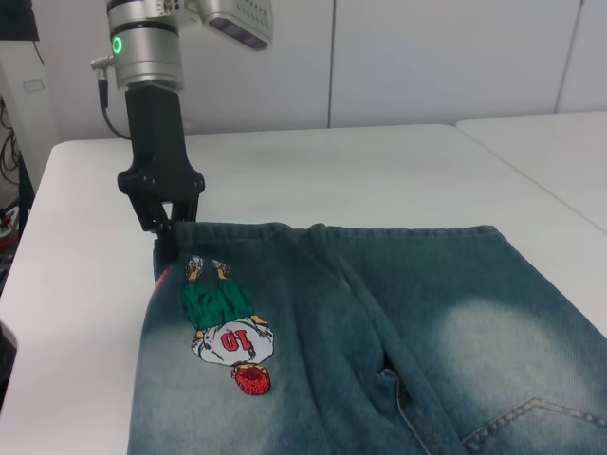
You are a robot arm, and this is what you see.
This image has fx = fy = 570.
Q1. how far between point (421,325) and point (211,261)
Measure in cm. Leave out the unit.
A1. 19.3

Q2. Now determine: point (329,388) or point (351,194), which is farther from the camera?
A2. point (351,194)

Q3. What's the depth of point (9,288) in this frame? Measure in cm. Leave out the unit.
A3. 48.9

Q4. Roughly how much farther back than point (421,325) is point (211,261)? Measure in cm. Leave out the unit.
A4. 6.8

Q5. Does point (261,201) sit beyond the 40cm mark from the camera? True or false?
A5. true

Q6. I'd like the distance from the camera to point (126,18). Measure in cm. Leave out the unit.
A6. 44.4

